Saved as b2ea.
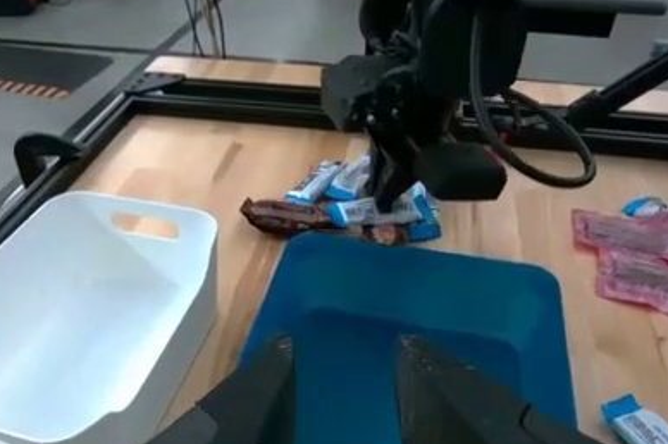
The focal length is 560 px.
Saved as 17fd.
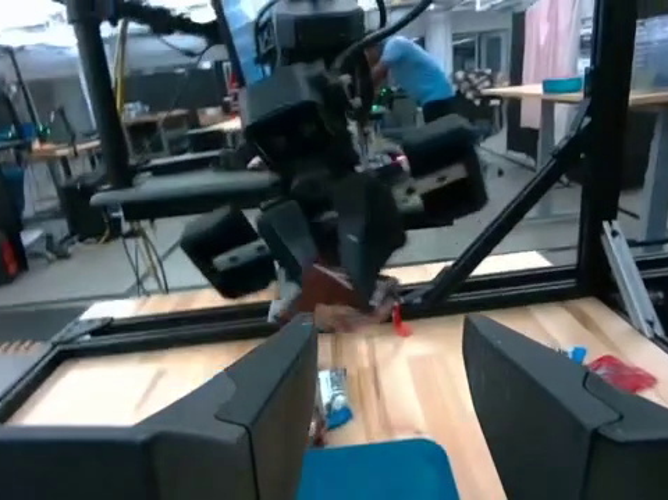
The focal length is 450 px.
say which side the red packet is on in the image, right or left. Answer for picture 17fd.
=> right
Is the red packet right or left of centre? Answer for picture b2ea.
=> right
